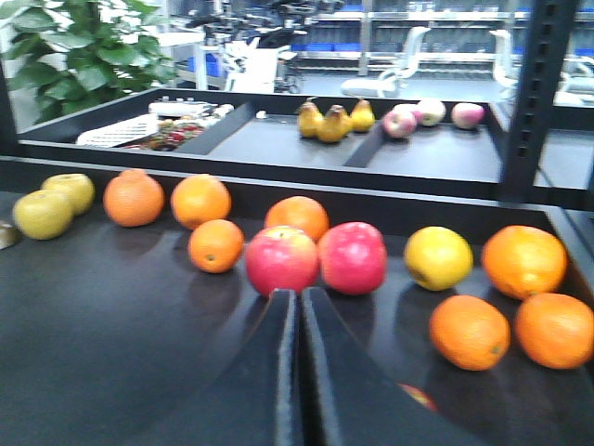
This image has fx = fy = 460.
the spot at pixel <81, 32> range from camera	218.8 cm.
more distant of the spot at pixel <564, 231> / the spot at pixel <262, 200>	The spot at pixel <262, 200>.
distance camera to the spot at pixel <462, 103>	135.5 cm.
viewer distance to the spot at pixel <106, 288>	62.3 cm.
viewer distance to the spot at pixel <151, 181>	79.4 cm.
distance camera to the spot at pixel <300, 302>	11.5 cm.
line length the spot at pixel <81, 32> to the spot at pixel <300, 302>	246.4 cm.
